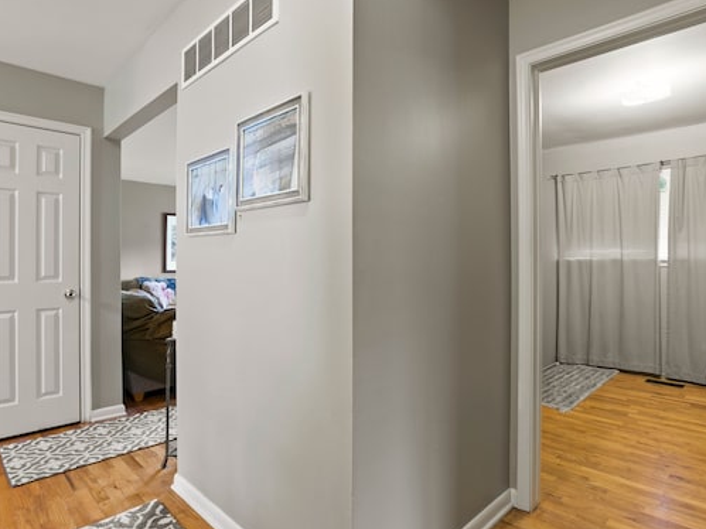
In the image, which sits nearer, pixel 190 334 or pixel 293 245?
pixel 293 245

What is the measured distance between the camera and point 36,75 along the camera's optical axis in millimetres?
2914

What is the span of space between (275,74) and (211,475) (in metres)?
1.76

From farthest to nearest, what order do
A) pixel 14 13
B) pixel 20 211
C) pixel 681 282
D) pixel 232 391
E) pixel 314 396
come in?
pixel 681 282 → pixel 20 211 → pixel 14 13 → pixel 232 391 → pixel 314 396

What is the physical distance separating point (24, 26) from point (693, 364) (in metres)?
6.03

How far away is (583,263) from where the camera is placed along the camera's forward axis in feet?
16.5

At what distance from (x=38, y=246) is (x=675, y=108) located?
17.3ft

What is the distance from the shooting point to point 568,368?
484 centimetres

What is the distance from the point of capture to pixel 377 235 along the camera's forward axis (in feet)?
4.55

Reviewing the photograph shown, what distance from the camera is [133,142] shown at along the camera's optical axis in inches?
176

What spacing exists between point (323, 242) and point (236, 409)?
87 centimetres

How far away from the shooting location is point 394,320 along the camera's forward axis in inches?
56.9

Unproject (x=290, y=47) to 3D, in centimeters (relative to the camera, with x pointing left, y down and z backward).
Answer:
(23, -78, -153)

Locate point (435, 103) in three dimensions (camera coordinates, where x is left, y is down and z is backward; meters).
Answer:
(-0.31, -0.61, -1.64)

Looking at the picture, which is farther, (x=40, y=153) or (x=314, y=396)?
(x=40, y=153)

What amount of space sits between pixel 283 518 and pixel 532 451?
1.20 metres

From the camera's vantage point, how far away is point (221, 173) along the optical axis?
6.13 feet

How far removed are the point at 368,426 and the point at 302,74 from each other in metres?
1.21

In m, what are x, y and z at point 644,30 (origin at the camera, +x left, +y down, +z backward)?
(-1.14, -0.91, -1.72)

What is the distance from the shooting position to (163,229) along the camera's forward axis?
6675 millimetres

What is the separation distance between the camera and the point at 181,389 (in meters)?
2.15

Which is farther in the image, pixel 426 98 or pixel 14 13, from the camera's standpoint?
pixel 14 13

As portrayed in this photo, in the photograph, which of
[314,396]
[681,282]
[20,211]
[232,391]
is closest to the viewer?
[314,396]
